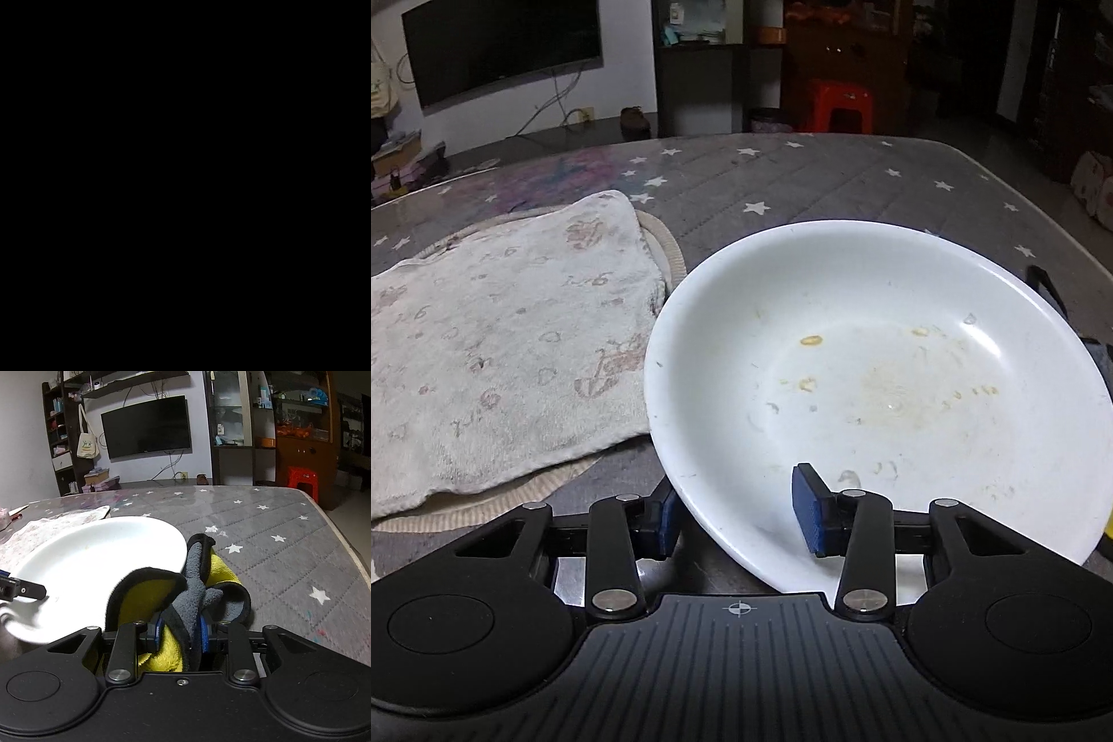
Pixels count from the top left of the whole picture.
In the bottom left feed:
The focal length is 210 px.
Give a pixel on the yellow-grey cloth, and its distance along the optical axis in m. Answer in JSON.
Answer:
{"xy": [183, 593], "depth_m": 0.123}

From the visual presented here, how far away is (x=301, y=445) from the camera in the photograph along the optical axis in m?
1.76

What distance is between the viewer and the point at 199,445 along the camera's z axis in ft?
6.85

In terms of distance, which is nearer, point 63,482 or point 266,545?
point 266,545

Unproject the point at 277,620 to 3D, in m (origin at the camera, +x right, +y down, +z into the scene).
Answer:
(0.083, 0.057, 0.173)

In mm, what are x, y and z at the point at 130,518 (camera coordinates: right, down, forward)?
(-80, -56, 301)

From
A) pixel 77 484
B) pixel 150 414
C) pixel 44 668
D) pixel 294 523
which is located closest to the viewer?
pixel 44 668

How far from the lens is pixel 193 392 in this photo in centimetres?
176.4

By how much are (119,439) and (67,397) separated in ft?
3.06

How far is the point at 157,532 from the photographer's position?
269 mm

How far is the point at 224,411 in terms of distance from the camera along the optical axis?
163.2 cm

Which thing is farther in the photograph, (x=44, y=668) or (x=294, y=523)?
(x=294, y=523)

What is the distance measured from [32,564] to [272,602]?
11.77 inches

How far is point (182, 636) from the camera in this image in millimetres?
99

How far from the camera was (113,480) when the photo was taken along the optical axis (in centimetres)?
242.5

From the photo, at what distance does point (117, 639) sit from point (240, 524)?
1.007 feet

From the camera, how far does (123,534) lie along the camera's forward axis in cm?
30.3

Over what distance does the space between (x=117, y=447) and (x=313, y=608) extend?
105.41 inches
